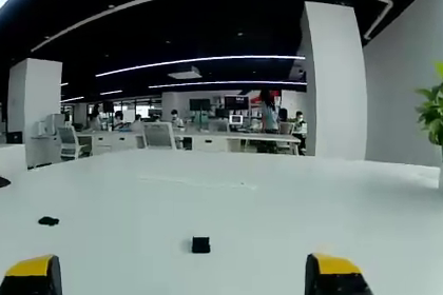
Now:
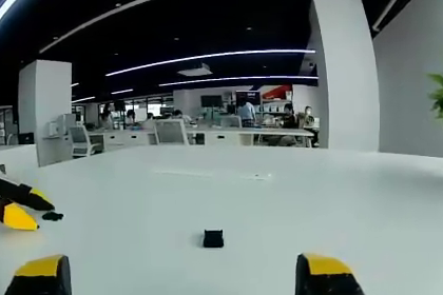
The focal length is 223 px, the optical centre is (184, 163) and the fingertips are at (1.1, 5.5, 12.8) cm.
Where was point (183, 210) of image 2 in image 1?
[172, 216]
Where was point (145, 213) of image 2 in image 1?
[135, 219]
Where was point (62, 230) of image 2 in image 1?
[58, 235]
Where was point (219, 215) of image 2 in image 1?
[208, 221]
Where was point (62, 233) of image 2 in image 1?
[58, 238]
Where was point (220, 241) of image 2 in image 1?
[207, 247]
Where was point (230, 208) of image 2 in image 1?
[218, 215]
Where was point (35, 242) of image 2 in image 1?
[30, 246]
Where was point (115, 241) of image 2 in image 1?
[108, 246]
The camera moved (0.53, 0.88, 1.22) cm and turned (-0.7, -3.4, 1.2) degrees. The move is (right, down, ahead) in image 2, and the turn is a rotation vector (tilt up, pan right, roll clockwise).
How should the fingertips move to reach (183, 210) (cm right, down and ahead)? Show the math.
Same point in image 1: (172, 216)
Lens distortion: small
With the camera's turn undone = (172, 216) rotated by (0.7, 3.4, -1.2) degrees = (186, 213)
Shift in x = 186 - 183 = 3 px, too small to triangulate
Depth by eye ≈ 33.9 cm
Right of the camera = (x - centre x) · depth / focal length = (183 - 184) · 33.9 / 223 = -0.2 cm
Down from the camera = (y - centre y) · depth / focal length = (210 - 163) · 33.9 / 223 = 7.1 cm
Offset = (right, down, depth) - fingertips = (-0.2, 7.1, 33.9) - (1.1, 5.5, 12.8) = (-1.3, 1.6, 21.1) cm
Between the fingers? no
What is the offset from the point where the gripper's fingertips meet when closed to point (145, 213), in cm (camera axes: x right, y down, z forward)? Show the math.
Same point in image 1: (135, 219)
Lens distortion: small
With the camera's turn undone = (135, 219) rotated by (0.7, 3.4, -1.2) degrees = (150, 216)
Shift in x = 150 - 145 = 5 px, too small to triangulate
Depth by eye ≈ 32.6 cm
Right of the camera ≈ -5.9 cm
Down from the camera ≈ 7.4 cm
Offset = (right, down, depth) - fingertips = (-5.9, 7.4, 32.6) - (1.1, 5.5, 12.8) = (-7.0, 1.9, 19.8) cm
Between the fingers? no
